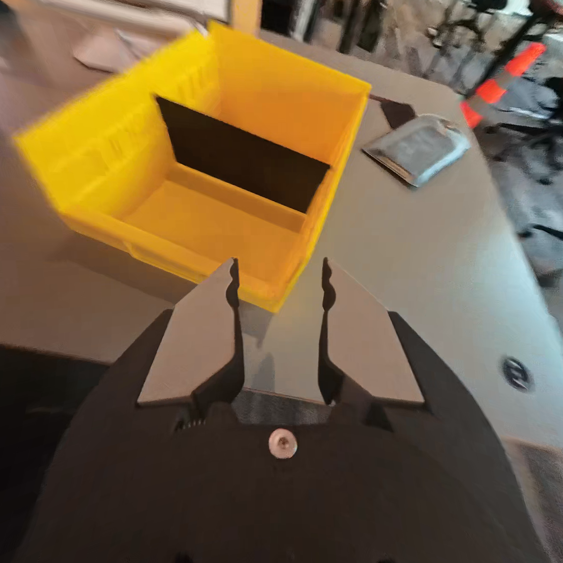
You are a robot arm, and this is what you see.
Does the camera see the yellow bin near [100, 158] at a greater distance than the silvery pouch near [417, 149]? (yes/no)
=> No.
Estimate how far from the lens the black divider near [243, 158] is.
=> Roughly 26.7 cm.
Could you estimate how far point [288, 386] is from the camera?
=> Somewhere near 21.6 cm.
Distance from the silvery pouch near [417, 149] to the yellow bin near [100, 158]?
=> 46.1 cm or so.
